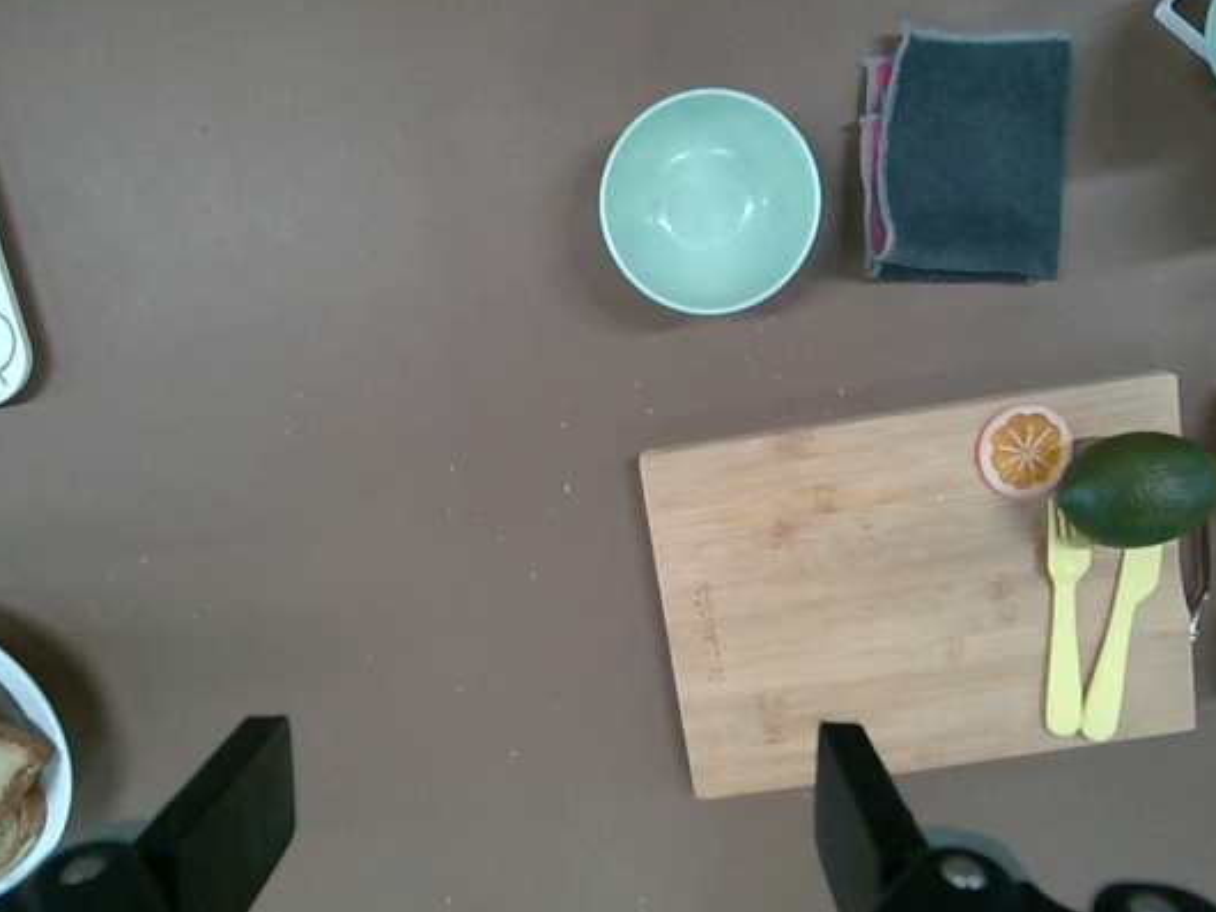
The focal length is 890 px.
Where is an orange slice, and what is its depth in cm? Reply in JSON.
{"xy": [1026, 439], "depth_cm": 53.7}
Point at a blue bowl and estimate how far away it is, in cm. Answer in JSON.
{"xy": [711, 184], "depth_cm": 51.8}
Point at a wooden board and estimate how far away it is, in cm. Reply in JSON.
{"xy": [849, 577], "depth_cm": 55.9}
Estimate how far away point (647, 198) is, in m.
0.514
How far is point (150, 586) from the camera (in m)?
0.590
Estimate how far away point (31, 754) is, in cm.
56.3
